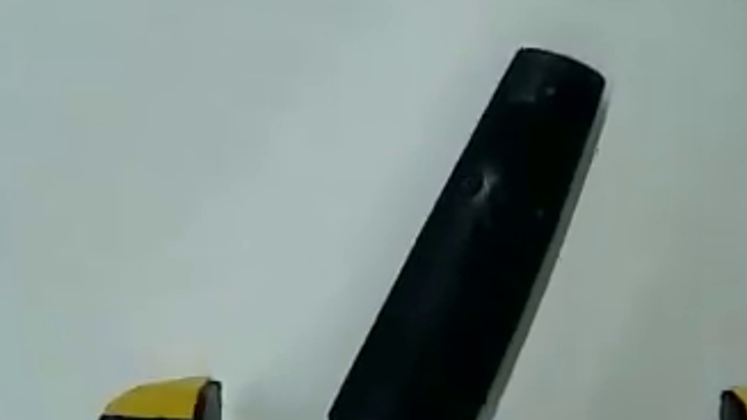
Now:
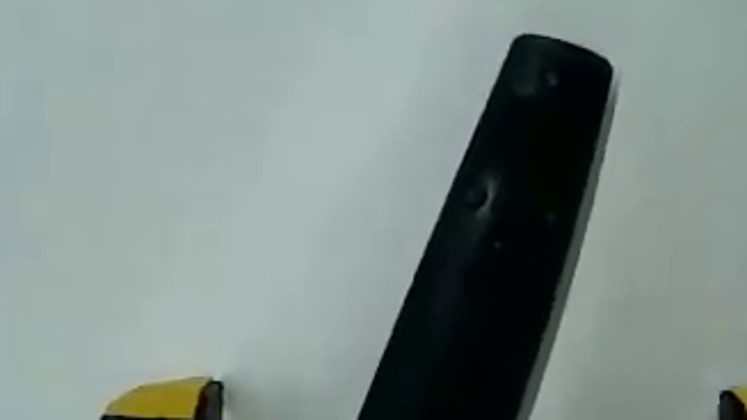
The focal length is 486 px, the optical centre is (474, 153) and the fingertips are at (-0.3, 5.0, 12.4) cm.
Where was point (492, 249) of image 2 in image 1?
[484, 230]
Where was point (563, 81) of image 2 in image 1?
[559, 90]
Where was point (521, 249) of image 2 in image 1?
[510, 234]
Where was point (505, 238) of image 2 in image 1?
[496, 221]
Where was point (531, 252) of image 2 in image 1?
[518, 238]
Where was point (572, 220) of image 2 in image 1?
[558, 214]
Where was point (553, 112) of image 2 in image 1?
[549, 118]
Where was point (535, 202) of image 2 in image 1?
[527, 198]
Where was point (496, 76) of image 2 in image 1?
[498, 83]
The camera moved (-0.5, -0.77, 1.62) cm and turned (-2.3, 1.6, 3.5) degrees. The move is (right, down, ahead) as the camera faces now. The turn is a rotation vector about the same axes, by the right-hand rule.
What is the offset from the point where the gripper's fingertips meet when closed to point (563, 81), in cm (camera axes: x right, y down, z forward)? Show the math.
Same point in image 1: (559, 90)
Lens distortion: small
Corrected for the turn = (559, 90) rotated by (2.3, -1.6, -3.5) degrees = (541, 66)
Parallax in x = 541 - 563 = -22 px
Pixels from centre = 541 - 474 = 67 px
Depth = (focal length * move right - pixels from centre * move ahead) / parallax = (486 * (-0.5) - 67 * 1.62) / (-22) = (-243 - 108.54) / (-22) = -351.54 / (-22) = 16.0 cm
Right of the camera = (x - centre x) * depth / focal length = (563 - 474) * 16.0 / 486 = 2.9 cm
Down from the camera = (y - centre y) * depth / focal length = (81 - 153) * 16.0 / 486 = -2.4 cm
Offset = (right, down, depth) - fingertips = (2.9, -2.4, 16.0) - (-0.3, 5.0, 12.4) = (3.2, -7.4, 3.6) cm
Would closing now pinch that exact spot? no
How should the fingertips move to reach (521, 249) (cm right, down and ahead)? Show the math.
Same point in image 1: (510, 234)
Lens distortion: small
Corrected for the turn = (510, 234) rotated by (2.3, -1.6, -3.5) degrees = (500, 212)
Parallax in y = 212 - 249 = -37 px
Pixels from centre = 212 - 153 = 59 px
Depth = (focal length * move down - pixels from centre * move ahead) / parallax = (486 * (-0.77) - 59 * 1.62) / (-37) = (-374.22 - 95.58) / (-37) = -469.8 / (-37) = 12.7 cm
Right of the camera = (x - centre x) * depth / focal length = (521 - 474) * 12.7 / 486 = 1.2 cm
Down from the camera = (y - centre y) * depth / focal length = (249 - 153) * 12.7 / 486 = 2.5 cm
Offset = (right, down, depth) - fingertips = (1.2, 2.5, 12.7) - (-0.3, 5.0, 12.4) = (1.5, -2.5, 0.3) cm
Would closing now pinch that exact spot? no
